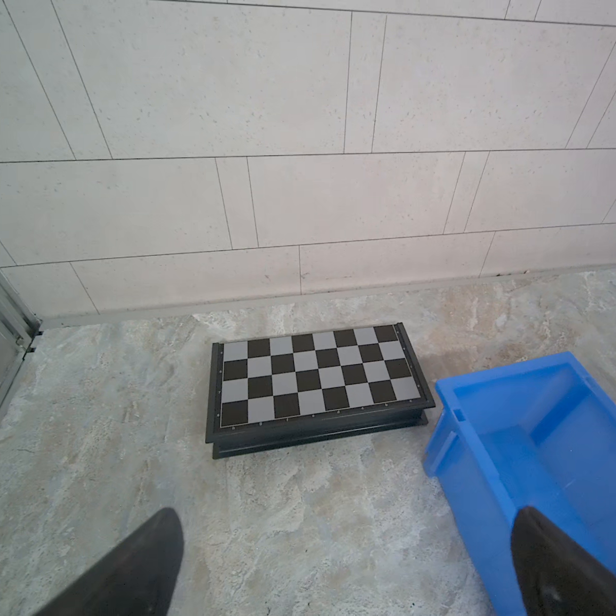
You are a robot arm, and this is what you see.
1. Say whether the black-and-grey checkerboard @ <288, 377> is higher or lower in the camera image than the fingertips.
higher
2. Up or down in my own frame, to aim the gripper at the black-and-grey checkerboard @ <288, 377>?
down
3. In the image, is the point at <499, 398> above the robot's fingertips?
yes
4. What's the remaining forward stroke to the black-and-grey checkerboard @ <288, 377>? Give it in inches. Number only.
10.3
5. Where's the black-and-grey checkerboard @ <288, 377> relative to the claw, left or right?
left
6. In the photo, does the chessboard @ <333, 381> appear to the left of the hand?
yes
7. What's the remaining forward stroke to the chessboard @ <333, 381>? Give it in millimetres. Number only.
258
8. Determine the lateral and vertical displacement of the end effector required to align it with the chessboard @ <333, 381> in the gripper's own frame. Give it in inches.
left 0.8 and down 6.0
